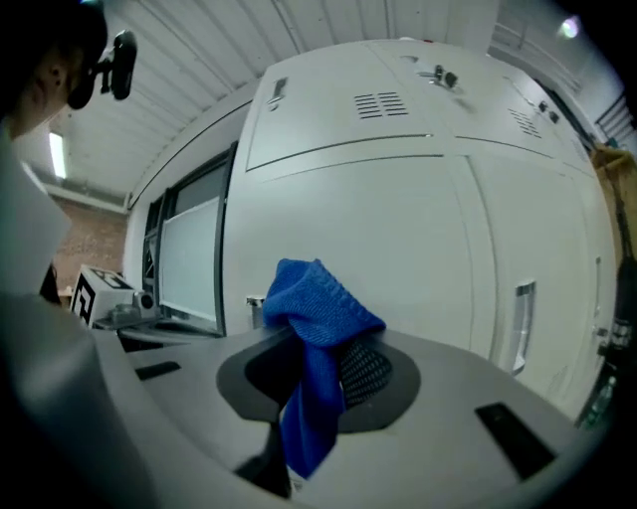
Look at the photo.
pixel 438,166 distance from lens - 12cm.
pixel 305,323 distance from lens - 8cm.
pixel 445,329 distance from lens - 11cm.
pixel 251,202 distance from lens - 19cm.
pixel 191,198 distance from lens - 178cm.
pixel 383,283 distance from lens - 13cm.
